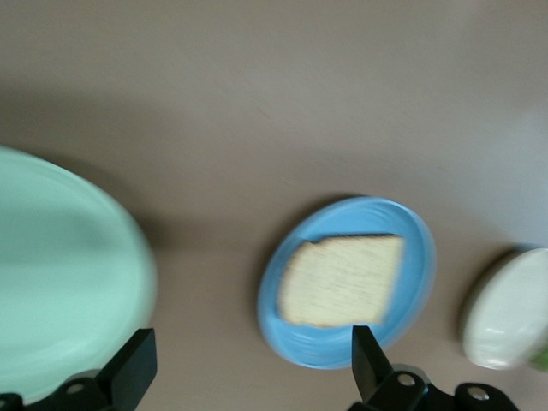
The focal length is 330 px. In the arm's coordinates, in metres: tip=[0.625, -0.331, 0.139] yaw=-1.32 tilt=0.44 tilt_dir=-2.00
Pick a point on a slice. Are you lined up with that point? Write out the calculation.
Slice: pixel (343, 281)
Where the gripper would land: (206, 225)
Gap right in the picture ~ 0.132 m
Gap up in the picture ~ -0.079 m
Picture right, in the arm's axes = (cos(yaw), sin(yaw)) = (cos(-1.32), sin(-1.32)) = (0.248, -0.969)
Picture up, in the arm's axes = (-sin(yaw), cos(yaw)) = (0.969, 0.248)
Move = gap right * picture right + gap up * picture up = 0.132 * (0.248, -0.969) + (-0.079) * (0.969, 0.248) = (-0.044, -0.147) m
Goal = tip + move = (0.625, -0.331) + (-0.044, -0.147) = (0.581, -0.478) m
Length of the move = sqrt((-0.044)**2 + (-0.147)**2) = 0.153 m
Lined up (within 0.02 m)? 0.153 >= 0.02, so no
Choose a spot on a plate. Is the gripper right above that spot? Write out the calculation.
Plate: pixel (282, 329)
Where the gripper would land: (206, 225)
Gap right in the picture ~ 0.063 m
Gap up in the picture ~ -0.120 m
Picture right, in the arm's axes = (cos(yaw), sin(yaw)) = (cos(-1.32), sin(-1.32)) = (0.248, -0.969)
Picture up, in the arm's axes = (-sin(yaw), cos(yaw)) = (0.969, 0.248)
Move = gap right * picture right + gap up * picture up = 0.063 * (0.248, -0.969) + (-0.120) * (0.969, 0.248) = (-0.101, -0.091) m
Goal = tip + move = (0.625, -0.331) + (-0.101, -0.091) = (0.524, -0.422) m
Length of the move = sqrt((-0.101)**2 + (-0.091)**2) = 0.136 m
Lined up (within 0.02 m)? 0.136 >= 0.02, so no
